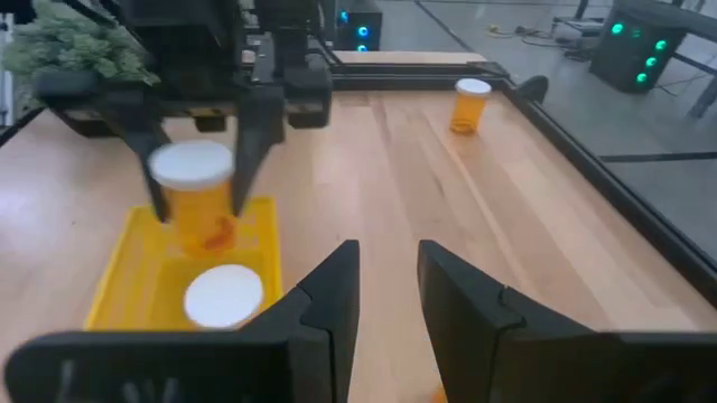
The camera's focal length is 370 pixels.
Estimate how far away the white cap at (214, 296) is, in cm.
21.6
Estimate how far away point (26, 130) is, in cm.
45.6
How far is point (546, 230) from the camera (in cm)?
37.0
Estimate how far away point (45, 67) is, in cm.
36.4
